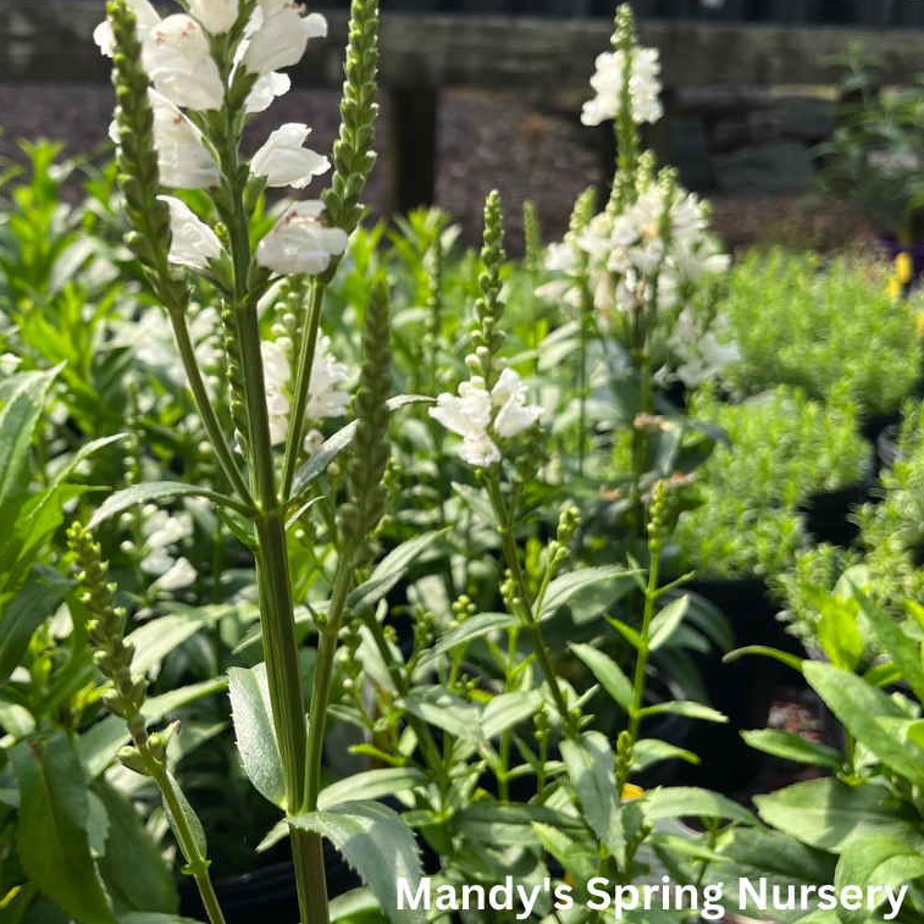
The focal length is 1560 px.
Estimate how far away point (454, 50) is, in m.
1.876
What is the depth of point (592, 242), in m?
0.850
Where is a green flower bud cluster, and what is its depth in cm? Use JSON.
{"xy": [142, 162], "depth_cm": 50.9}
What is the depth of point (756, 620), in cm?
103.2
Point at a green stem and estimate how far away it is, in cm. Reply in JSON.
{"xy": [524, 598], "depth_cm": 66.3}
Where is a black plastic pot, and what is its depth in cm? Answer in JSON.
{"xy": [736, 687], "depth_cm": 101.6}
